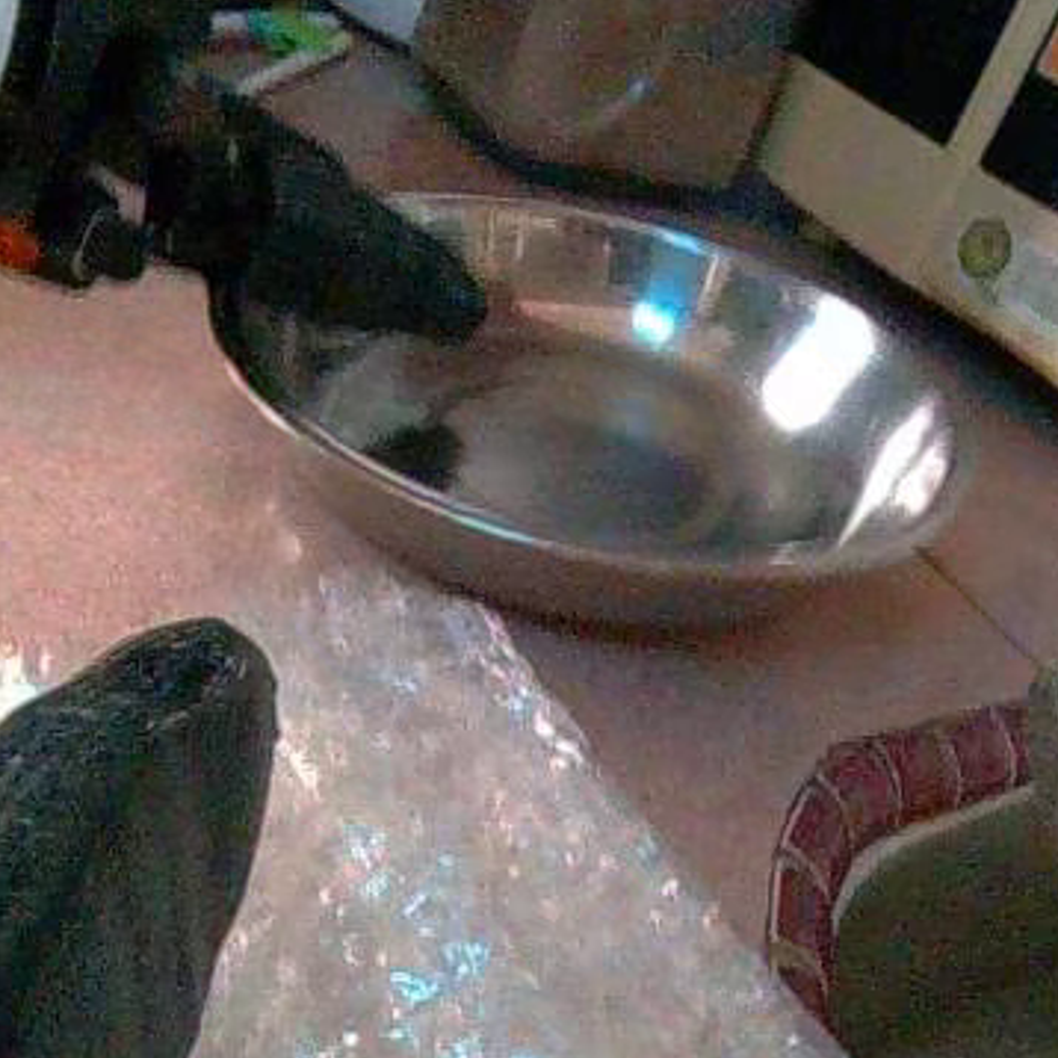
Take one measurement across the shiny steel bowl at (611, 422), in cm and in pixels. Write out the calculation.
True size ~ 15.3 cm
Edges: (221, 325), (949, 507)
Size in the image = sqrt((949 - 221)**2 + (507 - 325)**2) = 750 px
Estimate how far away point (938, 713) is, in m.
0.261
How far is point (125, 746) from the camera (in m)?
0.073
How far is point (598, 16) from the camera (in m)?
0.395
